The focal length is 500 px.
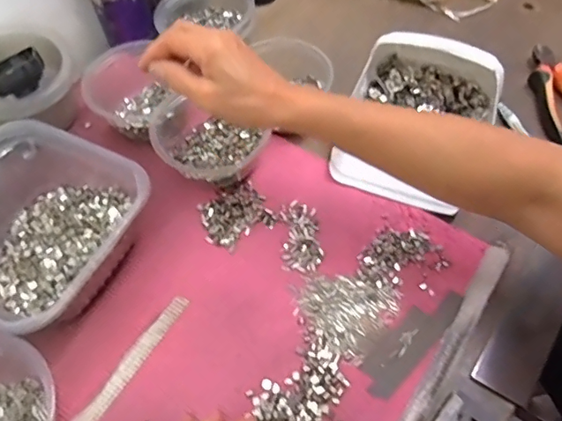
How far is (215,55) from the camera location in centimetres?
39.5

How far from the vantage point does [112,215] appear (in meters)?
0.469

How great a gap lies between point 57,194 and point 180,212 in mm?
124

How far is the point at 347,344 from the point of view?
1.427 ft

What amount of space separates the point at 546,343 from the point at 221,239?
317mm

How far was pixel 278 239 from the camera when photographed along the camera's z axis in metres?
0.495

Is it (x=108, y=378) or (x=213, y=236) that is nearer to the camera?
(x=108, y=378)

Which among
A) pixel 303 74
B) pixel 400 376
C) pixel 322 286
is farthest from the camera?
pixel 303 74

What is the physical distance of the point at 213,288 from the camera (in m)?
0.473

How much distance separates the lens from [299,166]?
538 millimetres

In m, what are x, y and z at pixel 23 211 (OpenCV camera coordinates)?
(-0.256, 0.002, 0.513)

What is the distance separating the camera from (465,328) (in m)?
0.442

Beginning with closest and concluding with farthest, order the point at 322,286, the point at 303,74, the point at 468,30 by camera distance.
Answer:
the point at 322,286 → the point at 303,74 → the point at 468,30

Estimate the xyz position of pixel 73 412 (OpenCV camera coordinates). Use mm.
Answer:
(-172, 169, 422)

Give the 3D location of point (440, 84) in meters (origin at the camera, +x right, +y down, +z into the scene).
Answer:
(0.176, -0.138, 0.544)

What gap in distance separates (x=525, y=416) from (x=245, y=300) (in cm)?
73.3

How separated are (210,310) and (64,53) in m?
0.320

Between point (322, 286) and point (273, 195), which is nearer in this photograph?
point (322, 286)

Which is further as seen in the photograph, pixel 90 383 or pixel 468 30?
pixel 468 30

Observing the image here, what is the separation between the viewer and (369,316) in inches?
17.64

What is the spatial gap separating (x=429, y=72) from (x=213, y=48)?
279mm

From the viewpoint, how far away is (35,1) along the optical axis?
0.578 m

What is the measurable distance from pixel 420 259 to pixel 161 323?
24.8cm
